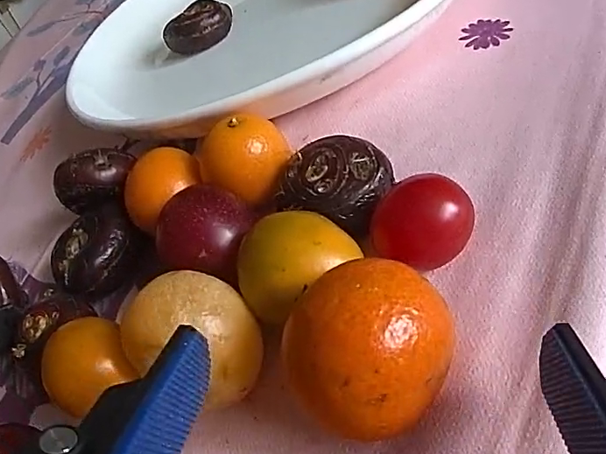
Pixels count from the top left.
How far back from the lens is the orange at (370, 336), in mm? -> 114mm.
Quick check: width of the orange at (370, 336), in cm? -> 3.9cm.
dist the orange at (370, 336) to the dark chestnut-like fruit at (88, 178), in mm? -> 157mm.
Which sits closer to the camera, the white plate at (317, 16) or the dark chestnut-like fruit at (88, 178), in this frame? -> The dark chestnut-like fruit.
